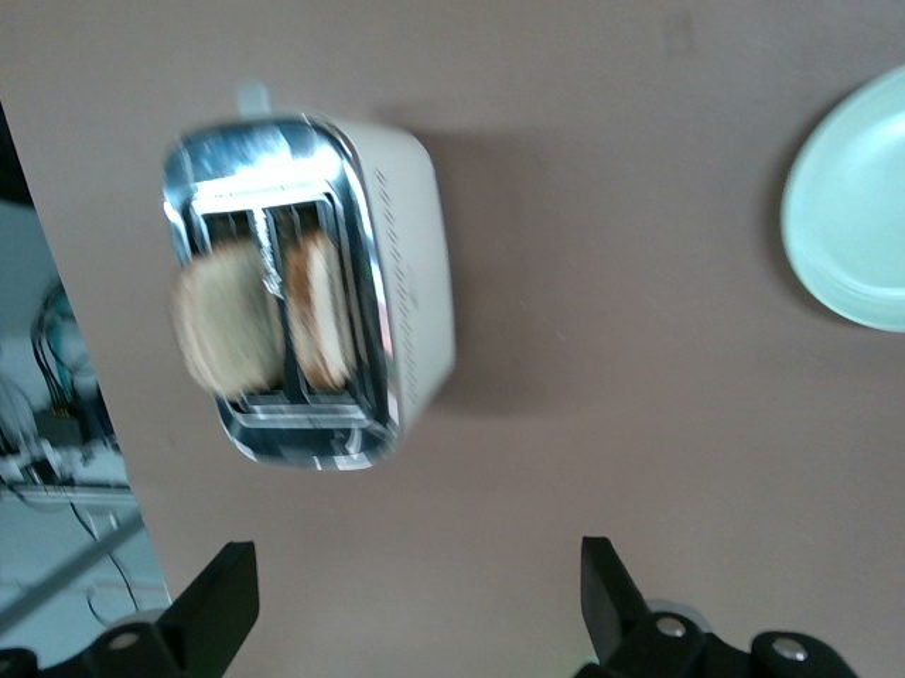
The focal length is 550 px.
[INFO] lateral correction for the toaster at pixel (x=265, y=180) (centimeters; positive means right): -11
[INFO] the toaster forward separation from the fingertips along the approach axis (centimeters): 20
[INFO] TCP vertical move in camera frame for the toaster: up
